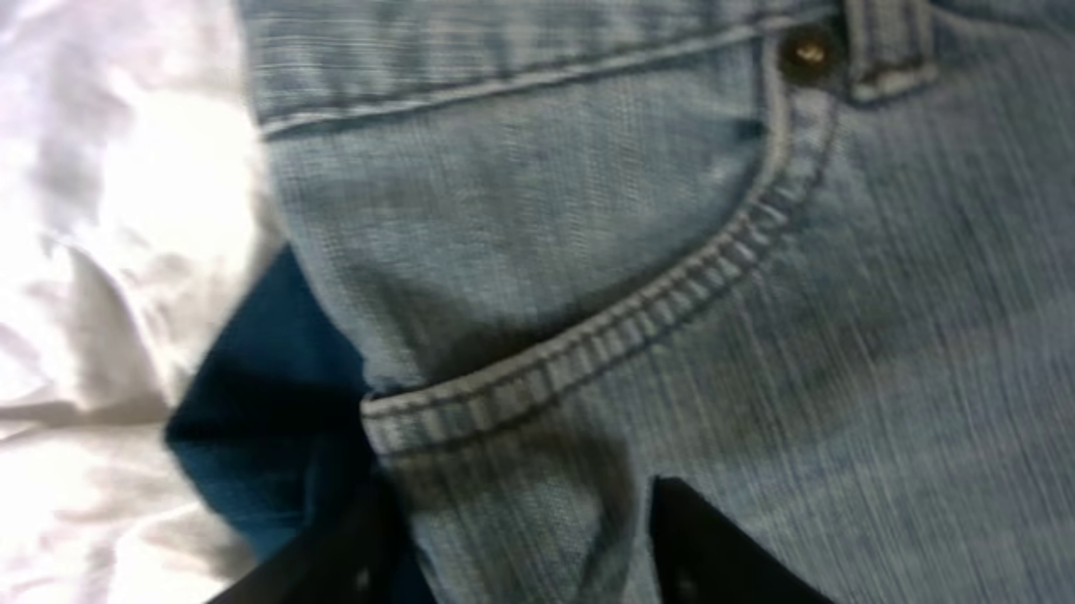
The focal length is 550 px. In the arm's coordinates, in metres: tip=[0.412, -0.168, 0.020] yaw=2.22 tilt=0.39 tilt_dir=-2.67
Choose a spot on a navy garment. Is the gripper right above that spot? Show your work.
Navy garment: pixel (269, 438)
Going straight down, the gripper lands at: (531, 500)
Offset right in the picture ≈ -0.046 m
Offset up in the picture ≈ 0.010 m
Picture right, in the arm's axes = (cos(yaw), sin(yaw)) = (cos(2.22), sin(2.22)) = (-0.605, 0.797)
Picture up, in the arm's axes = (-sin(yaw), cos(yaw)) = (-0.797, -0.605)
Move = offset right × picture right + offset up × picture up = -0.046 × (-0.605, 0.797) + 0.010 × (-0.797, -0.605) = (0.020, -0.043) m
New position = tip + move = (0.412, -0.168) + (0.020, -0.043) = (0.432, -0.211) m
Length of the move = √(0.020² + (-0.043)²) = 0.047 m
Lined up (within 0.02 m)? 0.047 ≥ 0.02, so no
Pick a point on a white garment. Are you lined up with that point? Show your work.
White garment: pixel (116, 252)
Going straight down, the gripper lands at: (531, 500)
Offset right in the picture ≈ -0.079 m
Offset up in the picture ≈ 0.043 m
Picture right, in the arm's axes = (cos(yaw), sin(yaw)) = (cos(2.22), sin(2.22)) = (-0.605, 0.797)
Picture up, in the arm's axes = (-sin(yaw), cos(yaw)) = (-0.797, -0.605)
Move = offset right × picture right + offset up × picture up = -0.079 × (-0.605, 0.797) + 0.043 × (-0.797, -0.605) = (0.014, -0.089) m
New position = tip + move = (0.412, -0.168) + (0.014, -0.089) = (0.426, -0.257) m
Length of the move = √(0.014² + (-0.089)²) = 0.090 m
Lined up (within 0.02 m)? 0.090 ≥ 0.02, so no
